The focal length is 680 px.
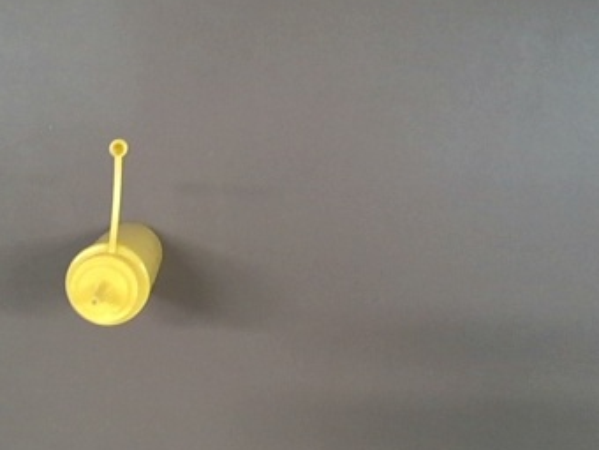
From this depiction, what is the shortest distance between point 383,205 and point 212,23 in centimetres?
18.8

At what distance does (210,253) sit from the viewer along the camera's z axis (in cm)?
52.0

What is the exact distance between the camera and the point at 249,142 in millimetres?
516

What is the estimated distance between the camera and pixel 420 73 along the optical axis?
527 mm

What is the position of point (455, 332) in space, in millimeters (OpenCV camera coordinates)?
(120, 84, 549)

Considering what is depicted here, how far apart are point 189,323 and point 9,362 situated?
14.5 centimetres

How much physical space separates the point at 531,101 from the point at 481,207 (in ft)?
0.286

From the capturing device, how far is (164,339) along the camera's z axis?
52.2cm

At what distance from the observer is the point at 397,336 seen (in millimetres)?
544

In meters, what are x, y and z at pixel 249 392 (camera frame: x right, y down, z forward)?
(-0.040, 0.132, 0.534)

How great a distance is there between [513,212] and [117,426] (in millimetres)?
351

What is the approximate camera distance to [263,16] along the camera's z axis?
0.508 m

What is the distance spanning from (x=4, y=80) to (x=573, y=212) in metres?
0.445

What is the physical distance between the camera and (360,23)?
0.518 metres

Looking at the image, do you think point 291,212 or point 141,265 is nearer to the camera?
point 141,265

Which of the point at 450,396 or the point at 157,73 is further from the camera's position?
the point at 450,396

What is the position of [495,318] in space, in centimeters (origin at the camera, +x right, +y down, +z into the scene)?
(15.1, 7.3, 55.2)

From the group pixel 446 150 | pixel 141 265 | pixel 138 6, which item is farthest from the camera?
pixel 446 150

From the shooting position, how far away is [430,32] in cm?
52.6

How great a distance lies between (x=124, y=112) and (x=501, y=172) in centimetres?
29.0

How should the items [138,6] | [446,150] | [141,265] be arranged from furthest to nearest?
1. [446,150]
2. [138,6]
3. [141,265]

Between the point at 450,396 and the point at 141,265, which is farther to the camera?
the point at 450,396

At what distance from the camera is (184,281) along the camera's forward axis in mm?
520
